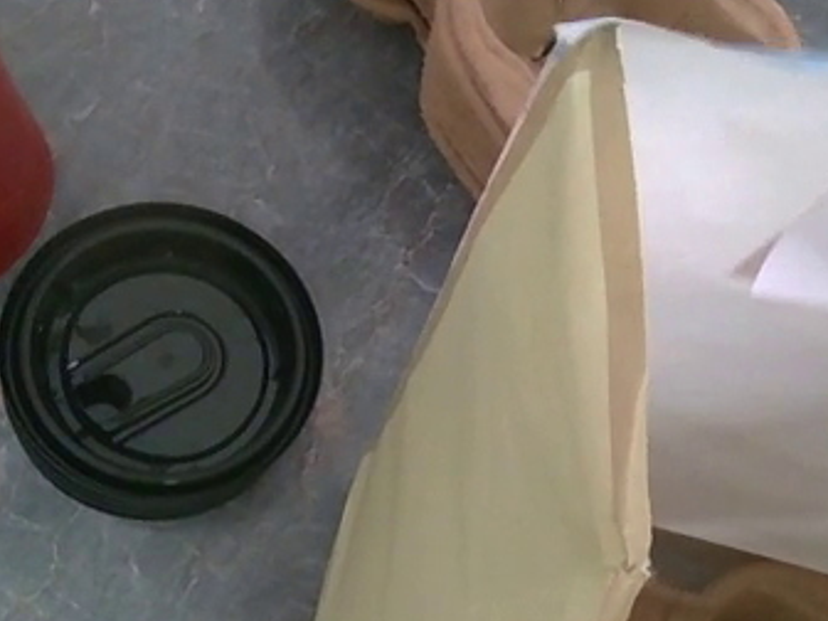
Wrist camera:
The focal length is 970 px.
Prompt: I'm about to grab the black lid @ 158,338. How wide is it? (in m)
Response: 0.092 m

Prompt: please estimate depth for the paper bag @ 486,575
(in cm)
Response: 11.0 cm

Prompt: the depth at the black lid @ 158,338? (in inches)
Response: 11.7 in

